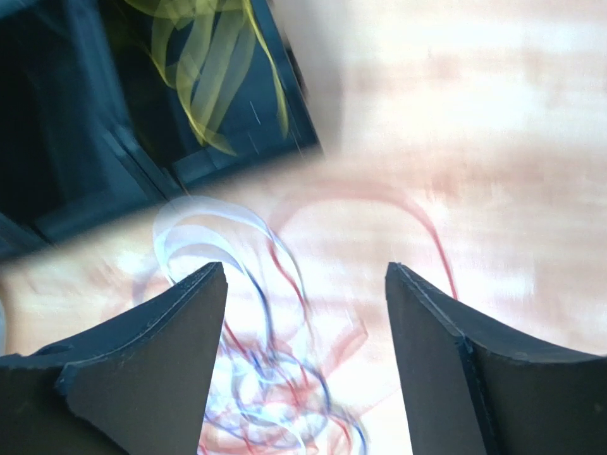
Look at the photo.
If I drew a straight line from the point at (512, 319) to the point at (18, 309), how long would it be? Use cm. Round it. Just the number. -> 41
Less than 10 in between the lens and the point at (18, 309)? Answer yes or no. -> no
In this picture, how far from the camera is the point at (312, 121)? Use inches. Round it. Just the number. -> 12
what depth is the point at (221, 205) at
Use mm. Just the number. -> 326
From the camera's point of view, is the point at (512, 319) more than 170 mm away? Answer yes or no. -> yes
